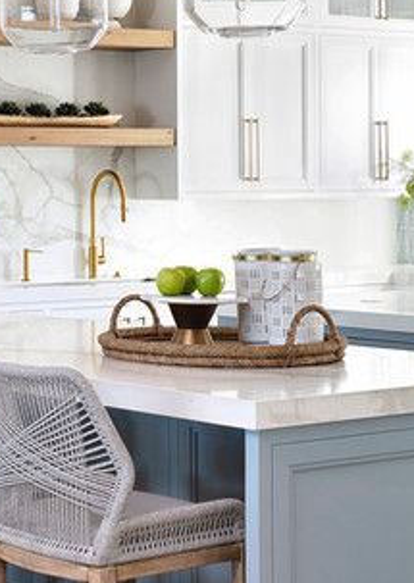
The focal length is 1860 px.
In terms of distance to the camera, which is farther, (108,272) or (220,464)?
(108,272)

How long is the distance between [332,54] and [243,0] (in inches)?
175

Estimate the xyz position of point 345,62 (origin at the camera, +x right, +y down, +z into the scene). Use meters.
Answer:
(0.64, -1.06, 8.62)

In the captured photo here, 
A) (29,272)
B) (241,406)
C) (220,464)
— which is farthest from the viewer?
(29,272)

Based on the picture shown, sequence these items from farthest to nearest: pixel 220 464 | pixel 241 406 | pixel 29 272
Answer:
pixel 29 272, pixel 220 464, pixel 241 406

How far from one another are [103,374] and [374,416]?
2.17 ft

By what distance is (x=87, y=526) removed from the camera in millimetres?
4000

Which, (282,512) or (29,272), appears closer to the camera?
(282,512)

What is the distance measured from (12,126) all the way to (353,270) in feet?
6.81

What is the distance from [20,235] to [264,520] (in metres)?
4.28

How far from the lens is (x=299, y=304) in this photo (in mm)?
4564

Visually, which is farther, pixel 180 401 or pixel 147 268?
pixel 147 268

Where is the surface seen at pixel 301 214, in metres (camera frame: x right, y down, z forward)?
(0.46, -0.37, 9.00)

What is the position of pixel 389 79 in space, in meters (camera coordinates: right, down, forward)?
(0.87, -1.00, 8.79)

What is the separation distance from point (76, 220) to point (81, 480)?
4.35m

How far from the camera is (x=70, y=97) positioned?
8245mm

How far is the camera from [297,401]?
3.97 m

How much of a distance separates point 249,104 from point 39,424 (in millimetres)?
4438

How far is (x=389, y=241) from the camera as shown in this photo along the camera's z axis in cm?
931

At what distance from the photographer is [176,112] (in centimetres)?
813

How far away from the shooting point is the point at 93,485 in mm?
3978

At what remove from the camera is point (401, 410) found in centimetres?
415

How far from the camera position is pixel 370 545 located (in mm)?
4179
